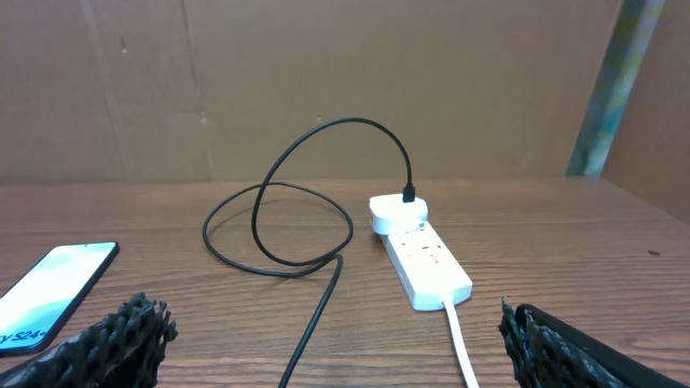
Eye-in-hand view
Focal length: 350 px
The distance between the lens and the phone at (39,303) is 34 cm.
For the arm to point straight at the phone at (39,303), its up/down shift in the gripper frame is 17 cm down.
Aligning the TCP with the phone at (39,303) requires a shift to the left.
